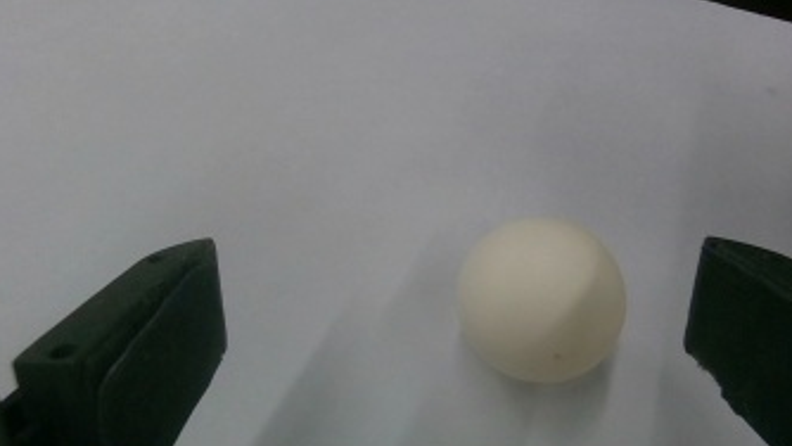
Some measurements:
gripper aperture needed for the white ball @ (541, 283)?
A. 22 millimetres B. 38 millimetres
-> B
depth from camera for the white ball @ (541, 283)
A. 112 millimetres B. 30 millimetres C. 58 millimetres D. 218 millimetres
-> A
